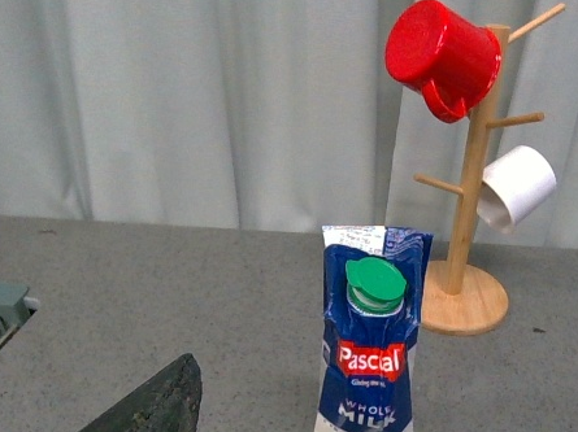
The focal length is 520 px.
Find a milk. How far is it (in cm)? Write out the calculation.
Location: (368, 415)
Edge pixels: (323, 366), (412, 372)
Span in the image = √((412 − 323)² + (372 − 366)²) = 89 px
True span ≈ 5.0 cm
Distance from the camera = focal length × true span ÷ span in the image = 520 × 5.0 ÷ 89 = 29.2 cm
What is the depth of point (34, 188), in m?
0.69
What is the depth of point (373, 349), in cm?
27.7
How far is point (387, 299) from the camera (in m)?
0.27
